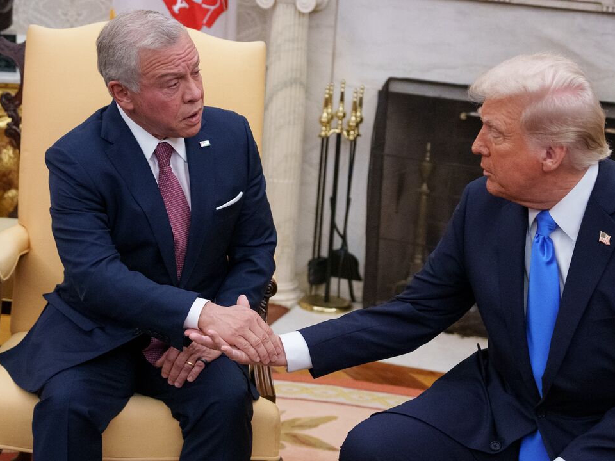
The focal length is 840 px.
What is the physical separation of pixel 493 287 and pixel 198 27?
241 centimetres

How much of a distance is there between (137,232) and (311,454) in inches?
44.7

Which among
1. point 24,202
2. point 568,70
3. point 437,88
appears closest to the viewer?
point 568,70

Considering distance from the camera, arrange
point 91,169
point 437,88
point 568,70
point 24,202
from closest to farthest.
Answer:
1. point 568,70
2. point 91,169
3. point 24,202
4. point 437,88

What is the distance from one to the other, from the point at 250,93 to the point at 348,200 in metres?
1.85

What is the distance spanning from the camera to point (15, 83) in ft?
13.9

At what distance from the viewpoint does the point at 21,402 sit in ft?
6.53

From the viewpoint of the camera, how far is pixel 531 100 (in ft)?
5.75

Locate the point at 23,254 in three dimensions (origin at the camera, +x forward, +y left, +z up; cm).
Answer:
(249, 83, -7)

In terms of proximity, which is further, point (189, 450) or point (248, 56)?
point (248, 56)

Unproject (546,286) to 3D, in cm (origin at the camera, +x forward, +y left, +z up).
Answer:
(182, -52, -12)

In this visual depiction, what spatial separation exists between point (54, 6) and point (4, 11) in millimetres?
375

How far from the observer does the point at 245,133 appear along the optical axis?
92.1 inches

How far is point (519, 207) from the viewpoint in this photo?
75.3 inches

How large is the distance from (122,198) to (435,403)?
91cm

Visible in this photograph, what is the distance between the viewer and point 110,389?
200 cm

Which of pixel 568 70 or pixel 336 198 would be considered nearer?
pixel 568 70

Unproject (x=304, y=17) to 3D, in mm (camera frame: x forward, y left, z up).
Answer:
(4182, 14, 1054)

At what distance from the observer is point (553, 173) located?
1.81 m

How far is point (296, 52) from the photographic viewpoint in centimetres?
420

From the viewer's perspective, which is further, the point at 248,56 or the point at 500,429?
the point at 248,56

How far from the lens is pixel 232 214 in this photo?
2207 mm

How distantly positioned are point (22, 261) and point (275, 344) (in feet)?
2.98
